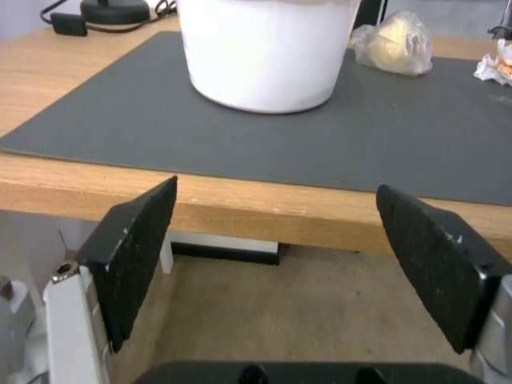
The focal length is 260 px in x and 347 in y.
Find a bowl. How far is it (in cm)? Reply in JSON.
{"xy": [266, 53], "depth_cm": 23.6}
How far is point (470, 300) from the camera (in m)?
0.076
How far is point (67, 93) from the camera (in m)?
0.277
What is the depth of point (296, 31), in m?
0.228
